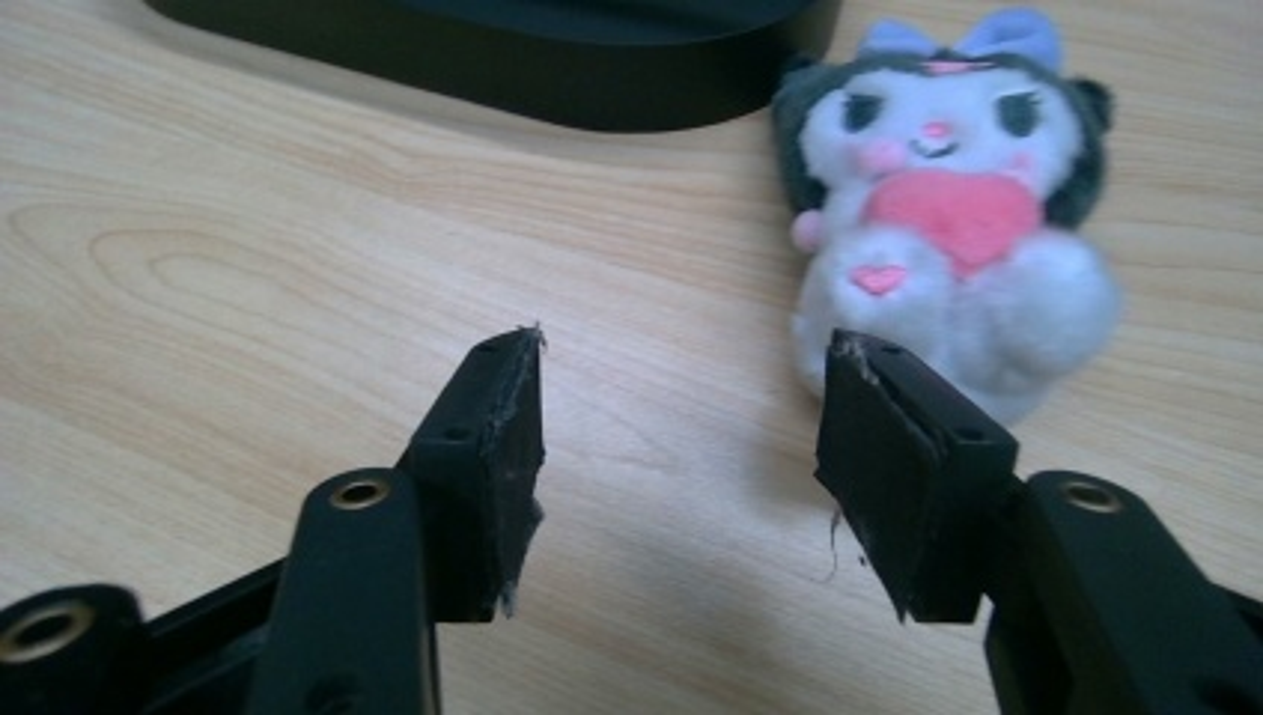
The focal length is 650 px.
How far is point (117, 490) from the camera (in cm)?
14.0
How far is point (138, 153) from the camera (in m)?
0.20
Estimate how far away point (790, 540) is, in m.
0.13
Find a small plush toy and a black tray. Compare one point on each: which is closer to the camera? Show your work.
Small plush toy: pixel (939, 147), depth ≈ 13.3 cm
Black tray: pixel (606, 67), depth ≈ 18.4 cm
Compare the depths: 13.3 < 18.4
Answer: small plush toy
